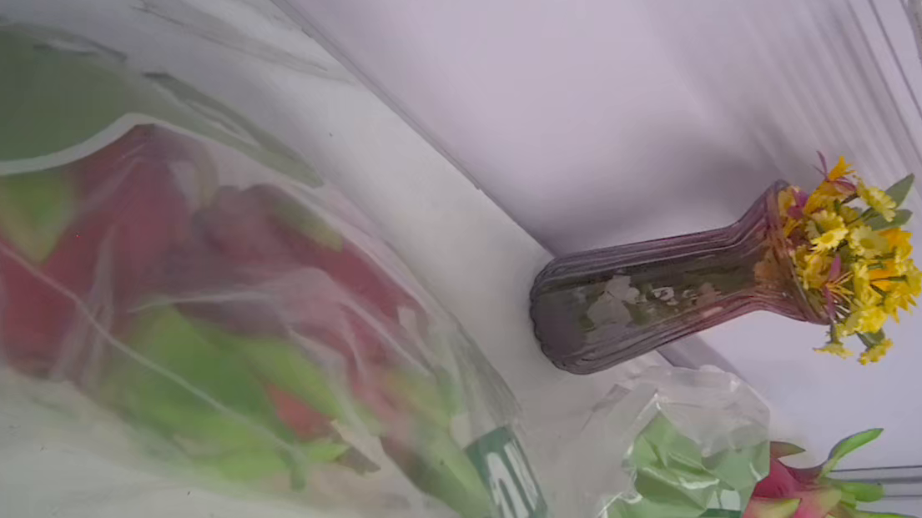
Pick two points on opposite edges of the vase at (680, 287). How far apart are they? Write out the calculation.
True size ≈ 20.8 cm
Endpoints: (534, 331), (789, 256)
Size in the image = sqrt((789 - 534)^2 + (331 - 256)^2) = 266 px
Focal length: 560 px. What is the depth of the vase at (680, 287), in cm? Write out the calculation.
Depth = focal length * true size / size in the image = 560 * 20.8 / 266 = 43.8 cm
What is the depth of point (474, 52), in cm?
42.9
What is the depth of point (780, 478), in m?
0.52
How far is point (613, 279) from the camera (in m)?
0.45
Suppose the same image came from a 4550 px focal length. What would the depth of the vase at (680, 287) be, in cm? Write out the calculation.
Depth = focal length * true size / size in the image = 4550 * 20.8 / 266 = 355.8 cm
